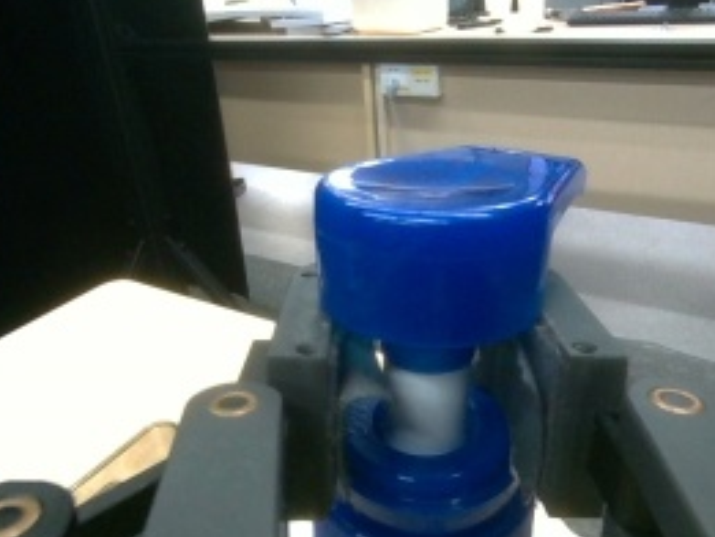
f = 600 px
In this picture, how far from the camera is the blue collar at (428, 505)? 0.08 m
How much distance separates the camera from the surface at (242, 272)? 1.66 m
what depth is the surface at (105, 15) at 1.31 m
